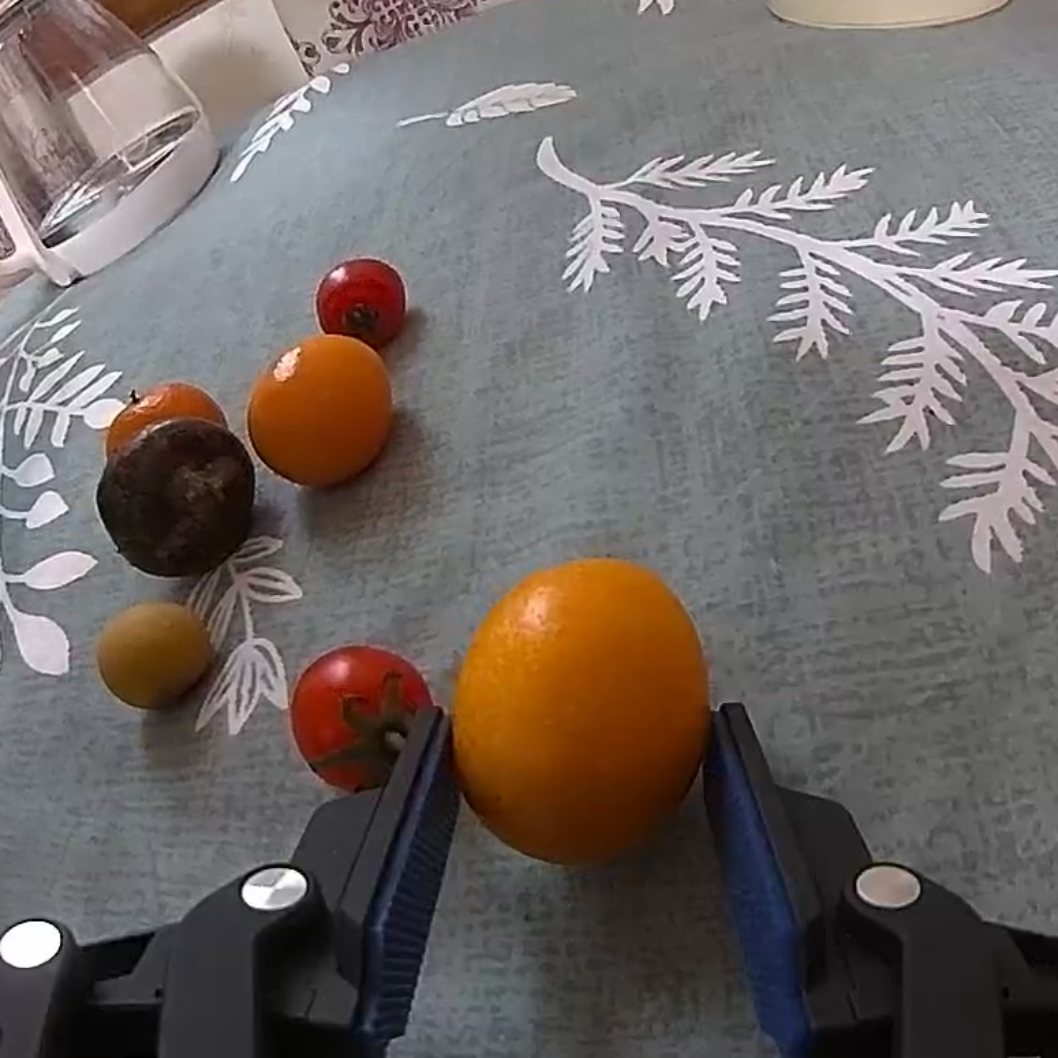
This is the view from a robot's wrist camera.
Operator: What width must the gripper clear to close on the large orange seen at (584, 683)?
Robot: roughly 3.5 cm
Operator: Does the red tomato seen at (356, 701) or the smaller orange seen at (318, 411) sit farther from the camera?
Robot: the smaller orange
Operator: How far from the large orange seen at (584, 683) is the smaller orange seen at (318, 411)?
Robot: roughly 12.4 cm
